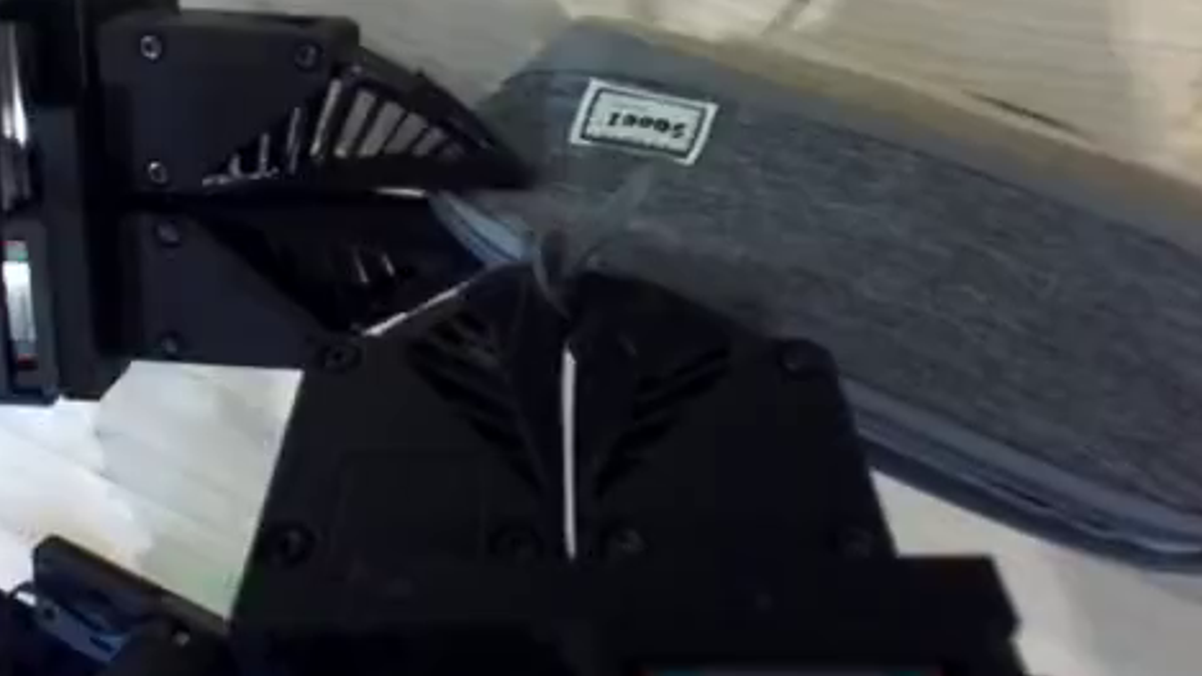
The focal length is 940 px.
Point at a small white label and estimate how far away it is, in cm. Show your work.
Location: (639, 119)
Edge pixels: (578, 110), (706, 136)
Size in the image = sqrt((706 - 578)^2 + (136 - 110)^2) = 131 px
True size ≈ 3.6 cm
Depth = focal length * true size / size in the image = 940 * 3.6 / 131 = 25.8 cm
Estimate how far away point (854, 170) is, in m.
0.24
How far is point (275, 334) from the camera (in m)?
0.23
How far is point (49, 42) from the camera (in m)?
0.21
